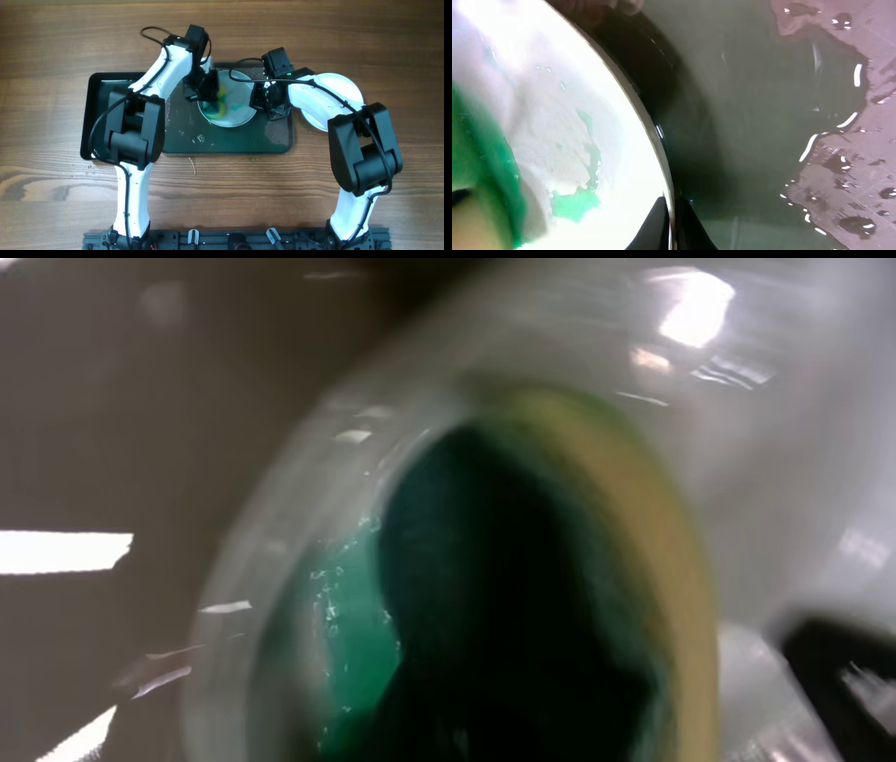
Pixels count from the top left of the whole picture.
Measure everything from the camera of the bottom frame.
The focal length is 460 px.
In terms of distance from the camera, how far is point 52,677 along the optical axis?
0.079 metres

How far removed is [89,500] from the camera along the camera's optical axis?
6.5cm

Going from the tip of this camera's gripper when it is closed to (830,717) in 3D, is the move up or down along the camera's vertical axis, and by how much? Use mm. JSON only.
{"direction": "down", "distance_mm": 30}

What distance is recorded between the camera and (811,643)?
0.147 meters

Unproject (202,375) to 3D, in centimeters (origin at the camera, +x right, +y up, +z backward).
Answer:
(-3.4, 1.9, -6.2)

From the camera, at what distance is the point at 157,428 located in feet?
0.209

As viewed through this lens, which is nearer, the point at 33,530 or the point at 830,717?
the point at 33,530

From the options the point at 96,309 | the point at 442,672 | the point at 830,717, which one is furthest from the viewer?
the point at 830,717

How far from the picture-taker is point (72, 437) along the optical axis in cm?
6.2

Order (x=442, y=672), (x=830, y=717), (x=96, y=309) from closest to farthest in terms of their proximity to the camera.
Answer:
(x=96, y=309)
(x=442, y=672)
(x=830, y=717)

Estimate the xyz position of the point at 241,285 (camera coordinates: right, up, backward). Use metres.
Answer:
(-0.027, 0.029, -0.059)

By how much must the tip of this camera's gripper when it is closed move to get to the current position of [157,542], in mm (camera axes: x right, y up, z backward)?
(-45, 29, 24)

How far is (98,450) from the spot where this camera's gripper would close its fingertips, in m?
0.072

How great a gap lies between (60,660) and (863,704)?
20.4 centimetres

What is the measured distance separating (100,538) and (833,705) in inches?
7.68

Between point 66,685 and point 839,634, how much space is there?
205mm

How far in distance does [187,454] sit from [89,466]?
13 mm

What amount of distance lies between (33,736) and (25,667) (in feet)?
0.070

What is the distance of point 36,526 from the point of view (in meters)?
0.066

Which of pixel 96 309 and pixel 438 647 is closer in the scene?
pixel 96 309

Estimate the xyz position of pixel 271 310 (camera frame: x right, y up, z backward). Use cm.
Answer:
(-2.4, 2.7, -6.0)

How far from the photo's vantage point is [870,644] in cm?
14.0

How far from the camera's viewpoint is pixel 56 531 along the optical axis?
0.218 ft

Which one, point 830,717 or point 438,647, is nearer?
point 438,647

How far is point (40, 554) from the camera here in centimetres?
6.8
